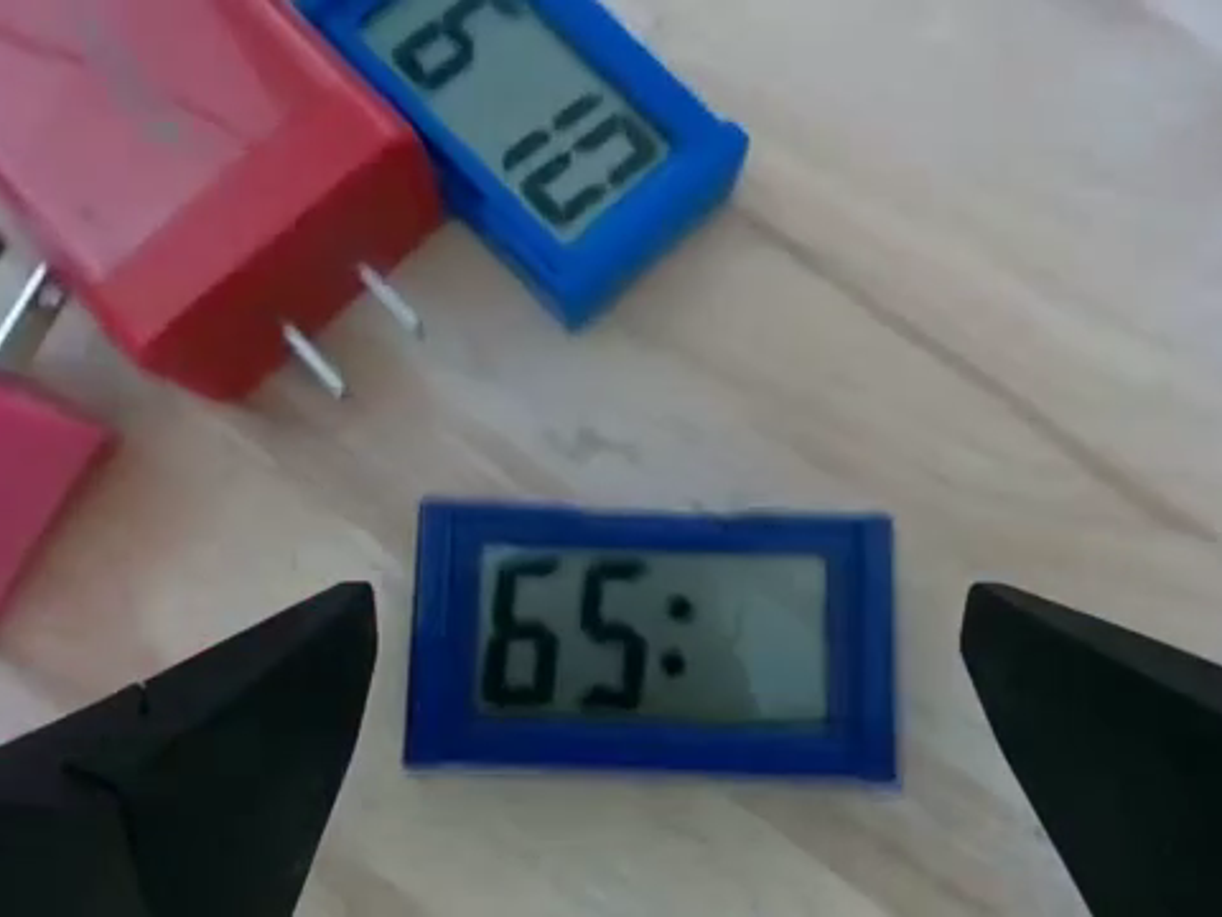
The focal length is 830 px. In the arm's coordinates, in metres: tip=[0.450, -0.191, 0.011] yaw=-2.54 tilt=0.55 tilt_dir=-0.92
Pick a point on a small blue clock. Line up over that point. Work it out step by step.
Small blue clock: at (658, 635)
Going straight down, the gripper lands at: (668, 610)
Offset right in the image ~ -0.002 m
Offset up in the image ~ -0.002 m
Image right, in the arm's axes = (cos(yaw), sin(yaw)) = (cos(-2.54), sin(-2.54)) = (-0.824, -0.566)
Image up, in the arm's axes = (-sin(yaw), cos(yaw)) = (0.566, -0.824)
Move = offset right * image right + offset up * image up = -0.002 * (-0.824, -0.566) + (-0.002) * (0.566, -0.824) = (0.001, 0.003) m
Target = tip + move = (0.450, -0.191) + (0.001, 0.003) = (0.451, -0.188) m
Distance to move = sqrt(0.001**2 + 0.003**2) = 0.003 m
Lined up to begin with (within 0.02 m)? 0.003 < 0.02, so yes
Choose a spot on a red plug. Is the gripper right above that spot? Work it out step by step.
Red plug: at (154, 177)
Going straight down, the gripper lands at: (668, 610)
Offset right in the image ~ -0.060 m
Offset up in the image ~ 0.050 m
Image right, in the arm's axes = (cos(yaw), sin(yaw)) = (cos(-2.54), sin(-2.54)) = (-0.824, -0.566)
Image up, in the arm's axes = (-sin(yaw), cos(yaw)) = (0.566, -0.824)
Move = offset right * image right + offset up * image up = -0.060 * (-0.824, -0.566) + 0.050 * (0.566, -0.824) = (0.078, -0.007) m
Target = tip + move = (0.450, -0.191) + (0.078, -0.007) = (0.528, -0.198) m
Distance to move = sqrt(0.078**2 + (-0.007)**2) = 0.078 m
Lined up (within 0.02 m)? 0.078 >= 0.02, so no
